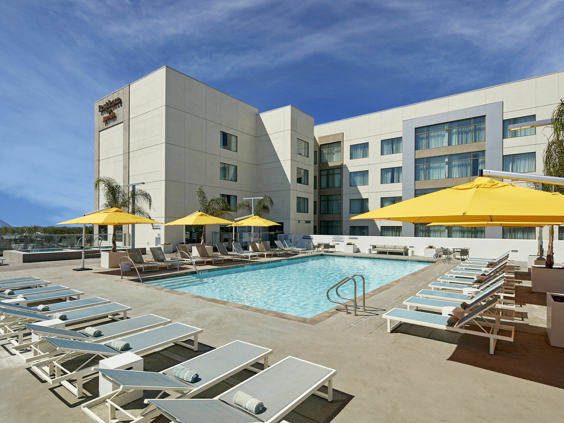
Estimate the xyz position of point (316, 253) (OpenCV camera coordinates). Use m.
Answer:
(2.54, 3.02, 22.25)

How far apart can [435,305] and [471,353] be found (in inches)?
53.1

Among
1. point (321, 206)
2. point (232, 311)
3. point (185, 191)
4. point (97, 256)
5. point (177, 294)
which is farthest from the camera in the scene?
point (321, 206)

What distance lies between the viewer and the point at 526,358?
4.24m

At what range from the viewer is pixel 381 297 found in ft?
26.6

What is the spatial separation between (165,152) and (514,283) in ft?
73.2

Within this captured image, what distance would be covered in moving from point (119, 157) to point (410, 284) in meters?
26.6

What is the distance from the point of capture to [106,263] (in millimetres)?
14046

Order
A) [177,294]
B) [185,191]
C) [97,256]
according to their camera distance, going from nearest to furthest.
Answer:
1. [177,294]
2. [97,256]
3. [185,191]

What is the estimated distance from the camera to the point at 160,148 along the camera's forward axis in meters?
23.6

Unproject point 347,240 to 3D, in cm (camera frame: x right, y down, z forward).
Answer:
(513, 222, 2368)

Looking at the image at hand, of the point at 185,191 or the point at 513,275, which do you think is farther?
the point at 185,191

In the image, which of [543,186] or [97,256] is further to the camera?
[97,256]

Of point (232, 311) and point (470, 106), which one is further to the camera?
point (470, 106)

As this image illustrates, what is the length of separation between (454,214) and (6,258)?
2301cm

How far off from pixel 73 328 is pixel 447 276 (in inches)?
375

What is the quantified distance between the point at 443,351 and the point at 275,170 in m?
26.3

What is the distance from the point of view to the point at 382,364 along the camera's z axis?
410 cm

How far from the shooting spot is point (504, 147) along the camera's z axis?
24.4m

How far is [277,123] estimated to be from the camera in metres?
29.8

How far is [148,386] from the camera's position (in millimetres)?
2699

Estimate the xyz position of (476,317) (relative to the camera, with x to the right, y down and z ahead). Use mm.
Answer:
(3470, 1881, 5308)

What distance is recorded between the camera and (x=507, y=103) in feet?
79.2
